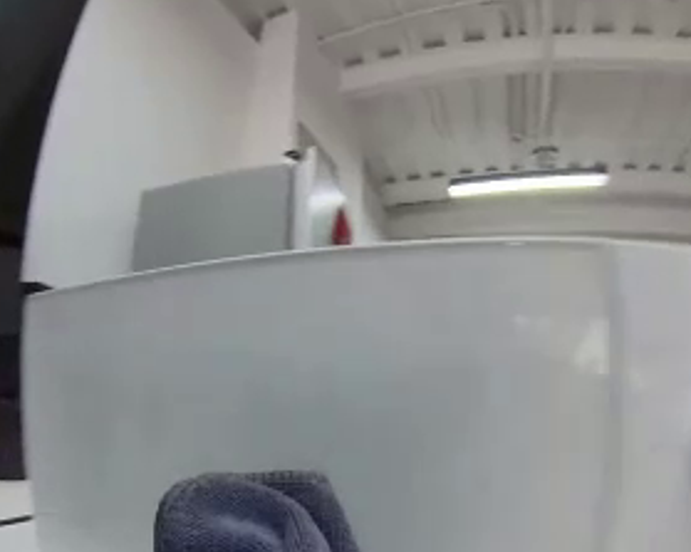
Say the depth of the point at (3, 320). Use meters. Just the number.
0.394

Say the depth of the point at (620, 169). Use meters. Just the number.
3.161

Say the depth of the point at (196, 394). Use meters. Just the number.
0.160

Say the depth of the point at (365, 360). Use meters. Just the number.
0.136

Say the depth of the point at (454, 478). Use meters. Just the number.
0.114

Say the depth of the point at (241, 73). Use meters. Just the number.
1.772

